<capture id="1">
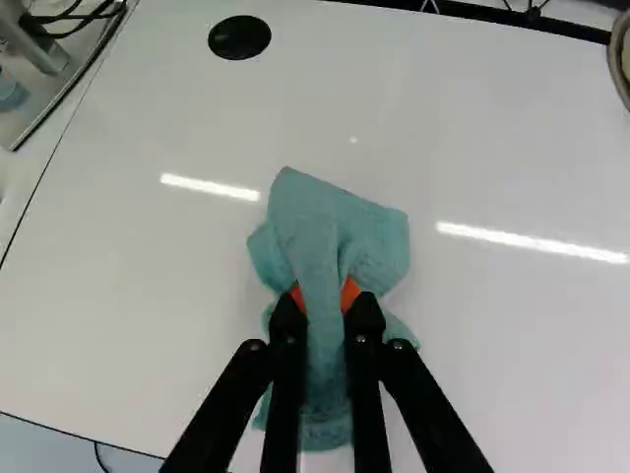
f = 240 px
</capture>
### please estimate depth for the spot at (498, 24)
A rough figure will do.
34 cm from the camera.

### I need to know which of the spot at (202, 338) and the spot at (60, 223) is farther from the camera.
It's the spot at (60, 223).

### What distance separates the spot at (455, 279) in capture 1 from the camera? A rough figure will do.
24 cm.

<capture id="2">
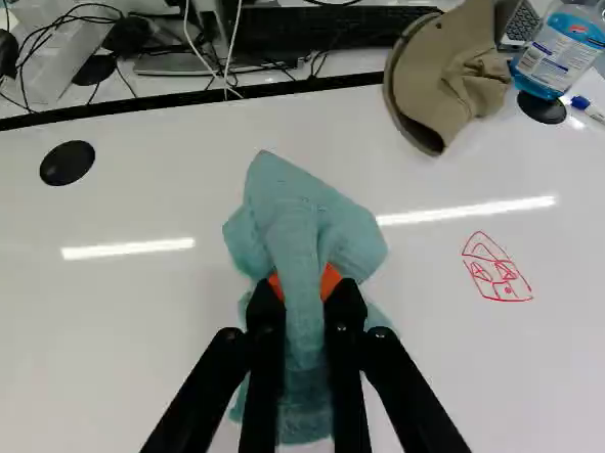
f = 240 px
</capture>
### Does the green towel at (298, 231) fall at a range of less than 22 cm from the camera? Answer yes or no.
Yes.

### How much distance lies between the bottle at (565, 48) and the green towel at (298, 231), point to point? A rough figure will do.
About 56 cm, straight-line.

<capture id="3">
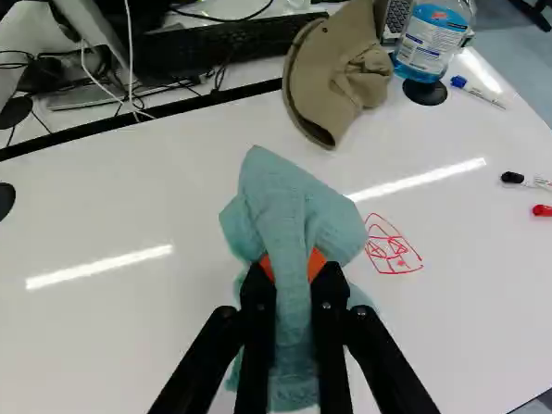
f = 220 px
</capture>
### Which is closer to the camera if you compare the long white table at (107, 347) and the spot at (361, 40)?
The long white table at (107, 347) is the nearer one.

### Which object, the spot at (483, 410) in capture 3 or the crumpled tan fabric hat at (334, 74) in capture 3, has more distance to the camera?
The farther one is the crumpled tan fabric hat at (334, 74) in capture 3.

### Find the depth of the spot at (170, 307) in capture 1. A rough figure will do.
Roughly 22 cm.

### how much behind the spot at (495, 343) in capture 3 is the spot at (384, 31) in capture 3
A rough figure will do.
The spot at (384, 31) in capture 3 sits 23 cm further back.

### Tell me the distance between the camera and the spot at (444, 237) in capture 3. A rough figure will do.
Around 31 cm.

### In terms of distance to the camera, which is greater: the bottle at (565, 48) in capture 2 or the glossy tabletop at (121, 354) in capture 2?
The bottle, by depth.

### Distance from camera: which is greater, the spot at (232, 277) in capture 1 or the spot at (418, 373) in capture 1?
That would be the spot at (232, 277) in capture 1.

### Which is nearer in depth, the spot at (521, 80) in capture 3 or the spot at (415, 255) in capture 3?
The spot at (415, 255) in capture 3 sits closer.

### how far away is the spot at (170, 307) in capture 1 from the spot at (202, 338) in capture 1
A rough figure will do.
Roughly 5 cm.

